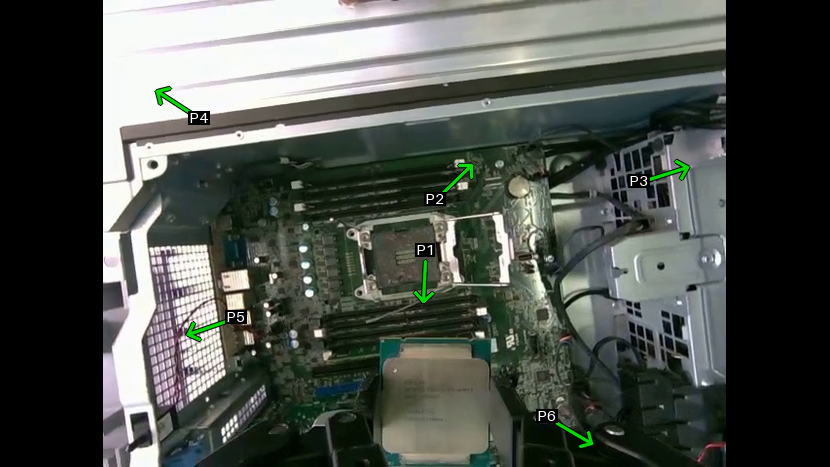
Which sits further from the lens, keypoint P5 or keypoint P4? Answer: keypoint P4
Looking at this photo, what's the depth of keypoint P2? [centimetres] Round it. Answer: about 36 centimetres
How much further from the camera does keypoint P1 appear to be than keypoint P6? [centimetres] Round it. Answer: about 26 centimetres
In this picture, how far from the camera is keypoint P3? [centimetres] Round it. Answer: about 29 centimetres
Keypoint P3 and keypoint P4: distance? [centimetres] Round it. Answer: about 48 centimetres
